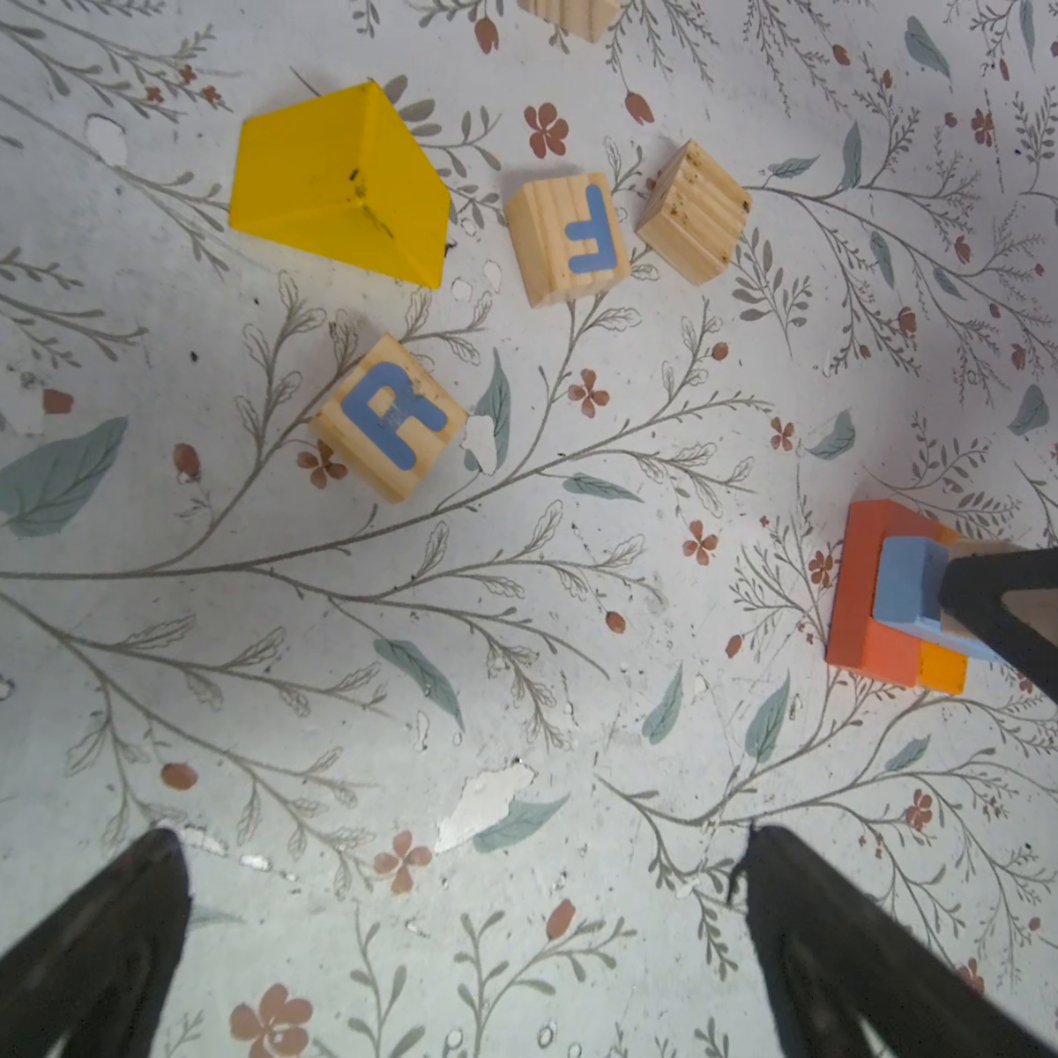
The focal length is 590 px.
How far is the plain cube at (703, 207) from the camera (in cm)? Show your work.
Physical size ≈ 3.4 cm
Edge pixels: (660, 254), (732, 178)
Size in pixels = √((732 − 660)² + (254 − 178)²) = 105 px
Distance = focal length × physical size / size in pixels = 590 × 3.4 / 105 = 19.1 cm
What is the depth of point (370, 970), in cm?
15.9
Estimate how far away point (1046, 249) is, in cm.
29.1
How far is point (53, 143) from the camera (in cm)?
14.2
